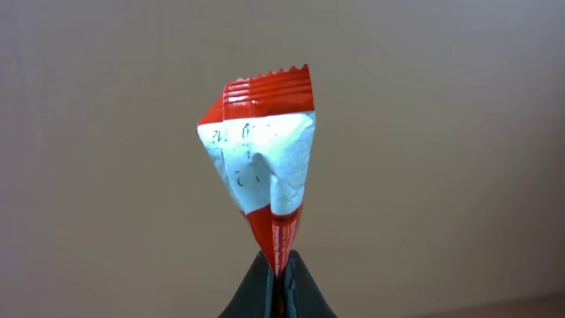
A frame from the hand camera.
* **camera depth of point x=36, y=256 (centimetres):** 24
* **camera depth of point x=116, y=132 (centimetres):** 23
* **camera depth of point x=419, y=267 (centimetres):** 38
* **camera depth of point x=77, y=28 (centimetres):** 20
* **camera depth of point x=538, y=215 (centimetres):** 41
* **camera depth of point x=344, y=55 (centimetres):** 26
